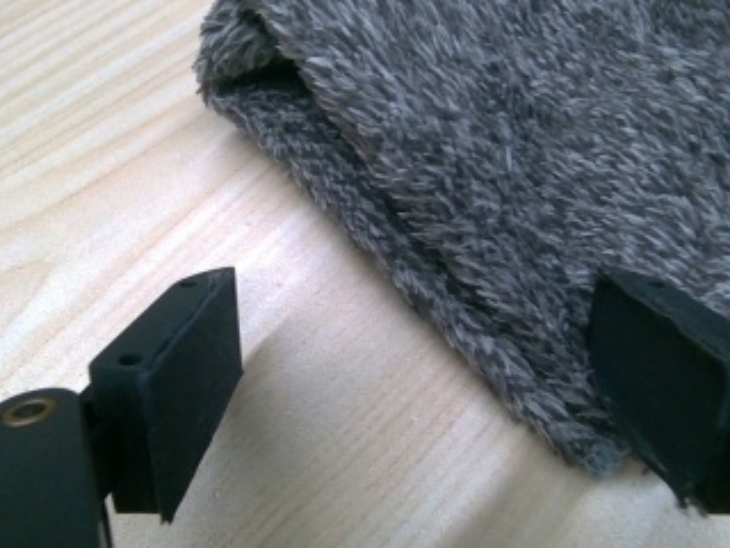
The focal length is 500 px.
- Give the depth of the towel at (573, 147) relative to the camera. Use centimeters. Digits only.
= 10.4
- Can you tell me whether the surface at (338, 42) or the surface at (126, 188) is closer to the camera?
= surface at (338, 42)
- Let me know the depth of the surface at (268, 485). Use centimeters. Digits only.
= 9.5
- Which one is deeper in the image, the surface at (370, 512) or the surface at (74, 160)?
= surface at (74, 160)
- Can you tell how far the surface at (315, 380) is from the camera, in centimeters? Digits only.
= 10.3
